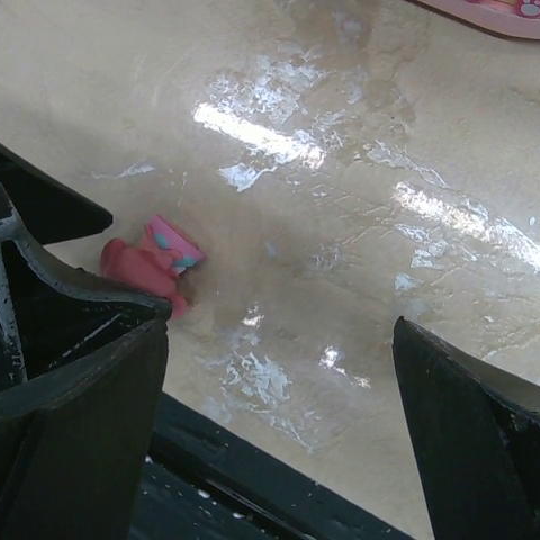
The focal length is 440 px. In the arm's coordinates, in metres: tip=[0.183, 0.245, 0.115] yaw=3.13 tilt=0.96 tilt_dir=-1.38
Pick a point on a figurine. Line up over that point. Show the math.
Figurine: pixel (152, 261)
Where the gripper would land: (330, 319)
Error right in the picture ≈ -0.099 m
Error up in the picture ≈ 0.033 m
Picture right, in the arm's axes = (cos(yaw), sin(yaw)) = (cos(3.13), sin(3.13)) = (-1.000, 0.012)
Picture up, in the arm's axes = (-sin(yaw), cos(yaw)) = (-0.012, -1.000)
Move = error right · picture right + error up · picture up = -0.099 · (-1.000, 0.012) + 0.033 · (-0.012, -1.000) = (0.099, -0.034) m
Target = tip + move = (0.183, 0.245) + (0.099, -0.034) = (0.282, 0.211) m
Length of the move = √(0.099² + (-0.034)²) = 0.105 m
Lined up before moving (within 0.02 m)? 0.105 ≥ 0.02, so no
